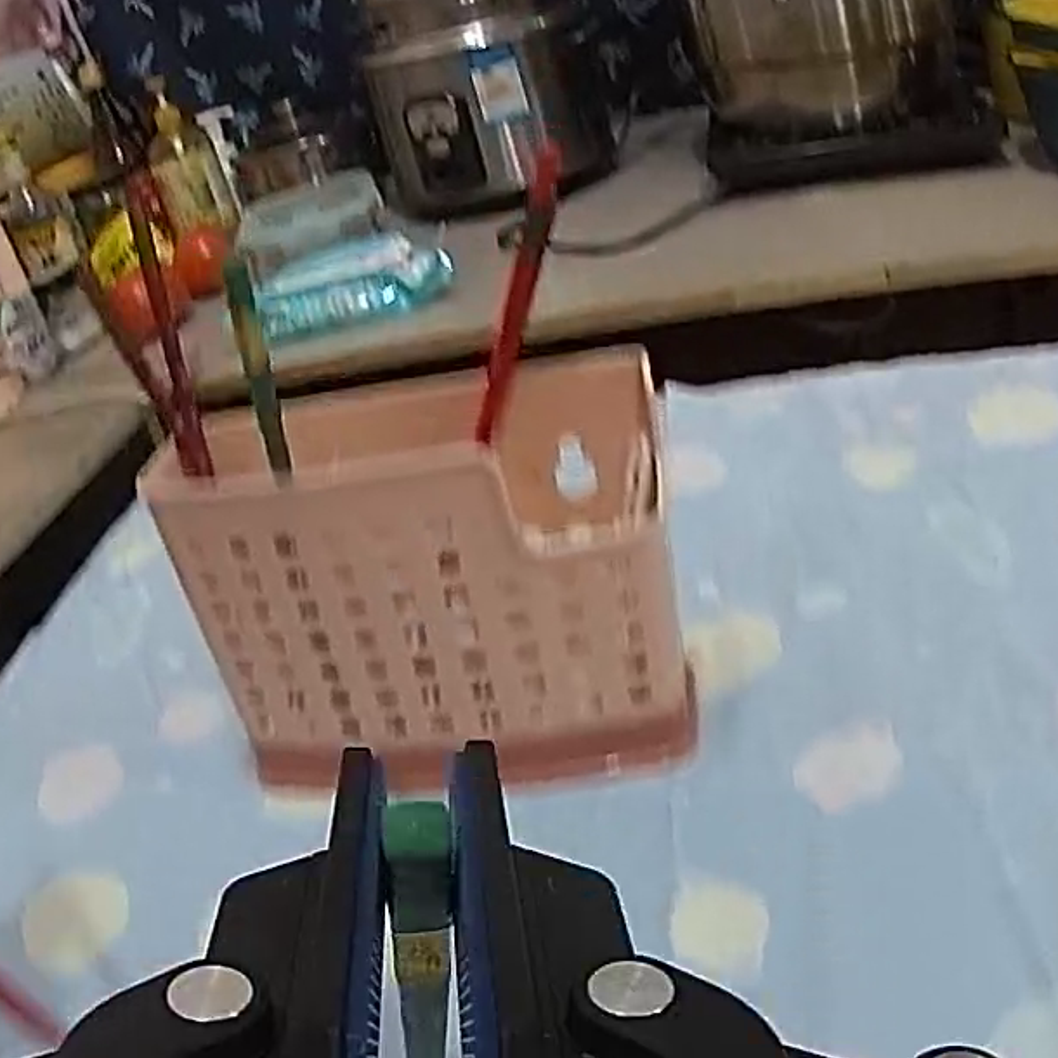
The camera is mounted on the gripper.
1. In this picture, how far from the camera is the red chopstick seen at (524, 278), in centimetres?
37.1 centimetres
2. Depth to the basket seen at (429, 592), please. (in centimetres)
37.8 centimetres
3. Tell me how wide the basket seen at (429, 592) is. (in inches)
7.1 inches
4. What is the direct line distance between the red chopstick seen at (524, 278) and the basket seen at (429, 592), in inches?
4.5 inches
